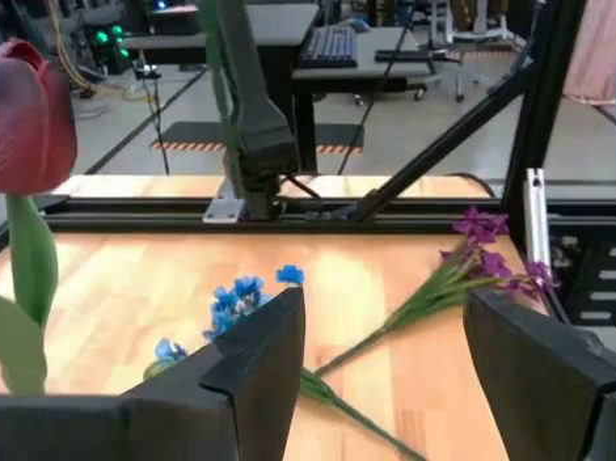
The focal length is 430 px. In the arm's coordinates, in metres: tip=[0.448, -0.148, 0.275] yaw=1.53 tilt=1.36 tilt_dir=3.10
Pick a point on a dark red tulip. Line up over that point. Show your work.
Dark red tulip: pixel (11, 136)
Going straight down, the gripper lands: below the picture
Error right in the picture ~ -0.112 m
Error up in the picture ~ 0.040 m
Picture right, in the arm's axes = (cos(yaw), sin(yaw)) = (cos(1.53), sin(1.53)) = (0.041, 0.999)
Picture up, in the arm's axes = (-sin(yaw), cos(yaw)) = (-0.999, 0.041)
Move = error right * picture right + error up * picture up = -0.112 * (0.041, 0.999) + 0.040 * (-0.999, 0.041) = (-0.045, -0.110) m
Target = tip + move = (0.448, -0.148) + (-0.045, -0.110) = (0.403, -0.258) m
Distance to move = sqrt((-0.045)**2 + (-0.110)**2) = 0.119 m
Lined up before the move (within 0.02 m)? 0.119 >= 0.02, so no
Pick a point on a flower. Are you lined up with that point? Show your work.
Flower: pixel (291, 274)
Going straight down, the gripper lands: below the picture
Error right in the picture ~ -0.072 m
Error up in the picture ~ 0.317 m
Picture right, in the arm's axes = (cos(yaw), sin(yaw)) = (cos(1.53), sin(1.53)) = (0.041, 0.999)
Picture up, in the arm's axes = (-sin(yaw), cos(yaw)) = (-0.999, 0.041)
Move = error right * picture right + error up * picture up = -0.072 * (0.041, 0.999) + 0.317 * (-0.999, 0.041) = (-0.320, -0.059) m
Target = tip + move = (0.448, -0.148) + (-0.320, -0.059) = (0.128, -0.207) m
Distance to move = sqrt((-0.320)**2 + (-0.059)**2) = 0.325 m
Lined up (within 0.02 m)? 0.325 >= 0.02, so no
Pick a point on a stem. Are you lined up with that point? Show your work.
Stem: pixel (355, 351)
Going straight down, the gripper lands: below the picture
Error right in the picture ~ 0.003 m
Error up in the picture ~ 0.232 m
Picture right, in the arm's axes = (cos(yaw), sin(yaw)) = (cos(1.53), sin(1.53)) = (0.041, 0.999)
Picture up, in the arm's axes = (-sin(yaw), cos(yaw)) = (-0.999, 0.041)
Move = error right * picture right + error up * picture up = 0.003 * (0.041, 0.999) + 0.232 * (-0.999, 0.041) = (-0.232, 0.013) m
Target = tip + move = (0.448, -0.148) + (-0.232, 0.013) = (0.216, -0.135) m
Distance to move = sqrt((-0.232)**2 + 0.013**2) = 0.232 m
Lined up (within 0.02 m)? 0.232 >= 0.02, so no
